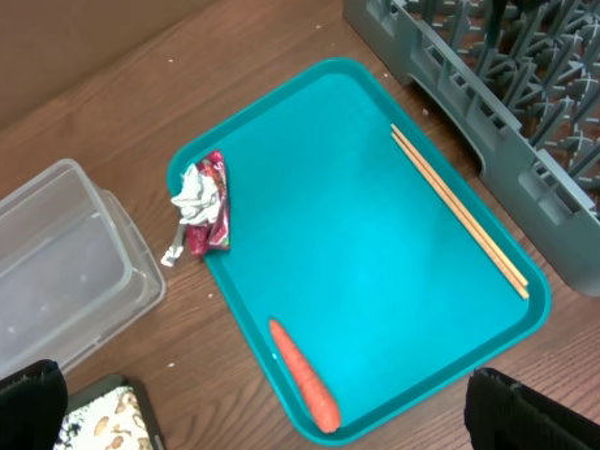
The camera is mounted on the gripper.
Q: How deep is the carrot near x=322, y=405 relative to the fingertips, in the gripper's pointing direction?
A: 23.6 cm
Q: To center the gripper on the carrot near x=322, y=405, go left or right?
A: right
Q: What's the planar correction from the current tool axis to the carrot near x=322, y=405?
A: right by 5.5 cm and down by 26.8 cm
